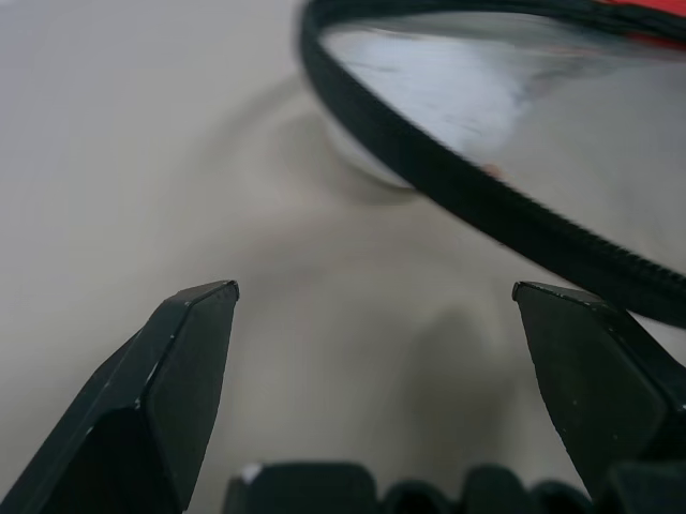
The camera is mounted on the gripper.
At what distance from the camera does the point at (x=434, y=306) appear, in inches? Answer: 5 inches
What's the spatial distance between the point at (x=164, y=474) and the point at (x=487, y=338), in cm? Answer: 8 centimeters
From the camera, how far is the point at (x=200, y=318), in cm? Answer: 8 centimeters
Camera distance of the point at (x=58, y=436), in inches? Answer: 2 inches
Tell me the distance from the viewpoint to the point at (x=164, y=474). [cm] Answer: 6 centimeters
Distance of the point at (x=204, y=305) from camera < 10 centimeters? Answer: Yep
